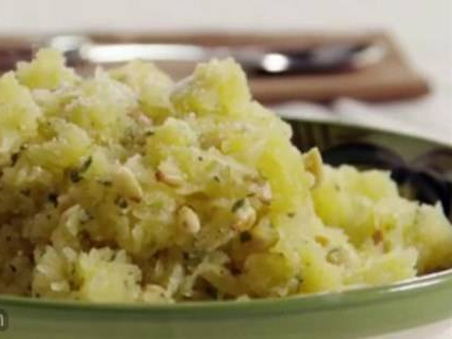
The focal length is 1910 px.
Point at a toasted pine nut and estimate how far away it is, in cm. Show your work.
Location: (313, 165)
Edges: (311, 150), (316, 185)
Apparent size = sqrt((316 - 311)^2 + (185 - 150)^2) = 35 px
Actual size ≈ 1.1 cm
Distance = focal length * actual size / apparent size = 1910 * 1.1 / 35 = 60.0 cm
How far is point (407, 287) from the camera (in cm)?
51.5
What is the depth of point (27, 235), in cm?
56.1
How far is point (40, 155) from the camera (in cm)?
56.2
